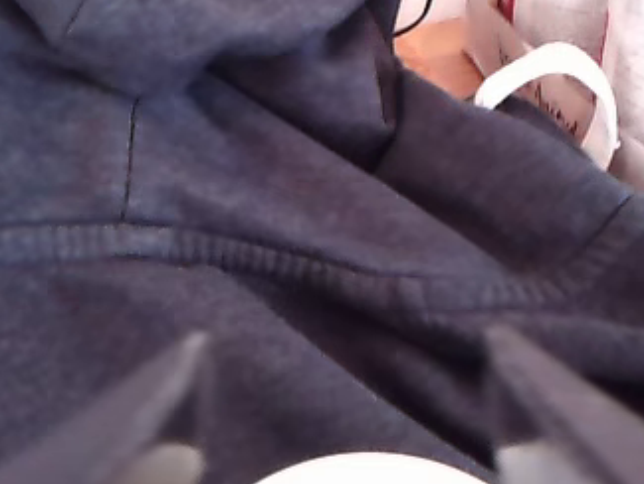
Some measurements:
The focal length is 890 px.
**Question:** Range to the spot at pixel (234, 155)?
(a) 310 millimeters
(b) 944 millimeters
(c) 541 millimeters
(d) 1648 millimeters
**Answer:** a

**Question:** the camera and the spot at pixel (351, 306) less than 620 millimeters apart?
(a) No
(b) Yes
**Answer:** b

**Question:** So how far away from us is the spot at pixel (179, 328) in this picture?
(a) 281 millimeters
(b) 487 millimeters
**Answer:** a

